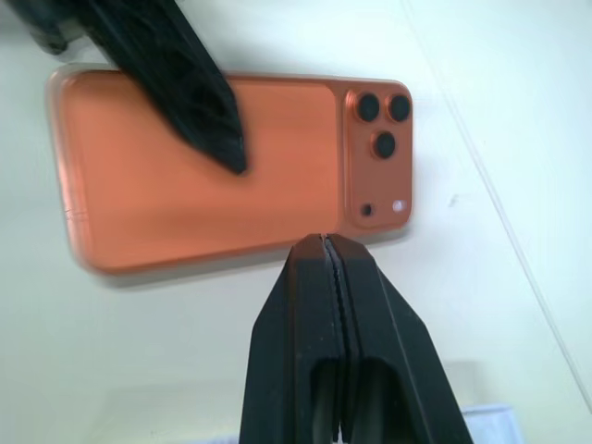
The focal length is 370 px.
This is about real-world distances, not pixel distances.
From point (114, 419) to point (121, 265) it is 5.8cm.
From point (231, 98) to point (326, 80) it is 5.4cm.
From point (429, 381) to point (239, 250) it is 10.7cm.
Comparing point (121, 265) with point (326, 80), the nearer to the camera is point (121, 265).
